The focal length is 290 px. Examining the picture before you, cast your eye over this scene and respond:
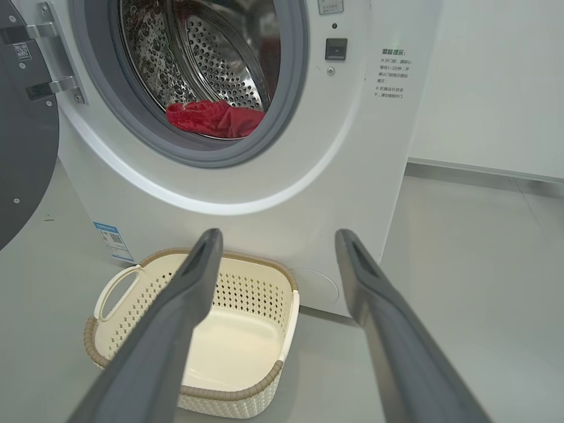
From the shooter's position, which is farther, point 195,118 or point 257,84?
point 257,84

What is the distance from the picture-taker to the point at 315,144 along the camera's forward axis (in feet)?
1.17

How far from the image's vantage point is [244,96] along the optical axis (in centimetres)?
68.4

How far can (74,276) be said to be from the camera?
2.064 feet

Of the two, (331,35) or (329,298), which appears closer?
(331,35)

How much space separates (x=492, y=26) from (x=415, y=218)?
0.49 meters

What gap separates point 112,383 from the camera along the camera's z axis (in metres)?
0.05

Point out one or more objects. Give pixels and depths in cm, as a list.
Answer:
- drum (221, 52): 64.6 cm

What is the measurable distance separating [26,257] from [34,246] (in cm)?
3.9

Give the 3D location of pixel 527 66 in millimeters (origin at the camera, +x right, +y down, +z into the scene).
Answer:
(597, -353, 707)

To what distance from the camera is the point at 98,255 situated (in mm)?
681

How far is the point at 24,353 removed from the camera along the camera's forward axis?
0.48 m

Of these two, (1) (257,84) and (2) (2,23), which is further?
(1) (257,84)

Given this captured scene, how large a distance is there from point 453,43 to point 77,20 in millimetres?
802

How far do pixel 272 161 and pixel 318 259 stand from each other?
0.17m

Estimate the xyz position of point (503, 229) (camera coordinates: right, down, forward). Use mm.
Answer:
(565, 46, 759)

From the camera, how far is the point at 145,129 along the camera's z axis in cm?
42.6

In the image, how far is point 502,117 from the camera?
2.601 ft
